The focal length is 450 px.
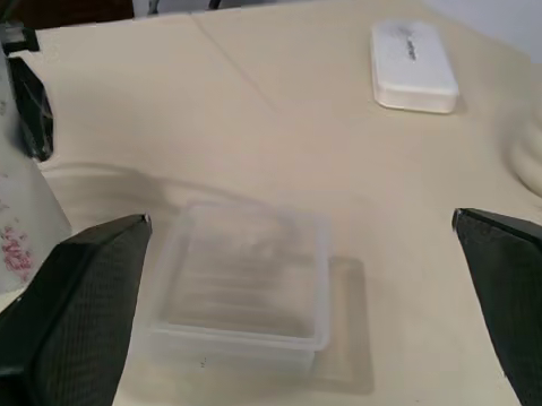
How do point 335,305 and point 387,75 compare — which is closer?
point 335,305

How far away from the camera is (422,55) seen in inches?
21.64

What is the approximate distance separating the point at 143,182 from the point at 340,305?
19.5 centimetres

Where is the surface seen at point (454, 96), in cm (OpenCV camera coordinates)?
(20.1, -11.7, 48.4)

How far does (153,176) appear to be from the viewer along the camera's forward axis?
38.7 cm

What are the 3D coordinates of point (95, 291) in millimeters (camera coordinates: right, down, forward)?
(-28, 14, 71)

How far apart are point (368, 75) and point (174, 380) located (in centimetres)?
44.3

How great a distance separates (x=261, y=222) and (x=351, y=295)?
92 mm

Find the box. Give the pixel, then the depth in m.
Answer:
(243, 286), 0.305 m

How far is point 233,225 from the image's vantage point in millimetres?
348

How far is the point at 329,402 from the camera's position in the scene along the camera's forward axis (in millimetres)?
248

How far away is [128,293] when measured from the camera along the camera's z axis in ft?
0.284

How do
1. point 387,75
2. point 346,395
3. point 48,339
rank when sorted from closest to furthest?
point 48,339, point 346,395, point 387,75

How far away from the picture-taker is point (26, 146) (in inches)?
7.32

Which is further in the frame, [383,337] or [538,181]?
[538,181]

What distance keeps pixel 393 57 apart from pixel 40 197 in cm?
46.7

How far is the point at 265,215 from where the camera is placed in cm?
35.8

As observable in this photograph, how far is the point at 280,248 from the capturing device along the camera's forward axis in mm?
333
